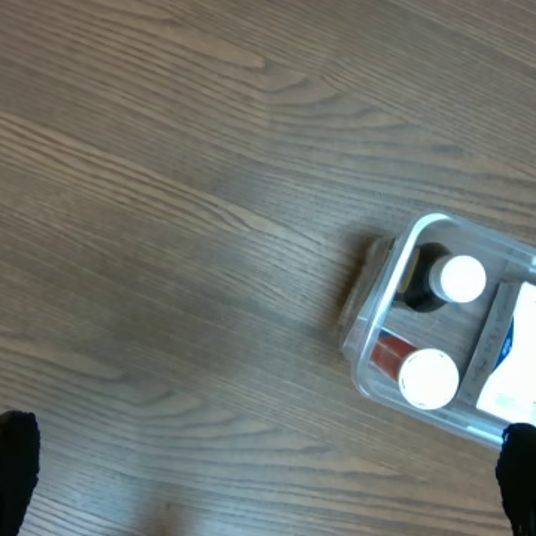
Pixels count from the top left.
- What's the distance from the claw tips to the white cap at <429, 377> (cm)?
= 20.1
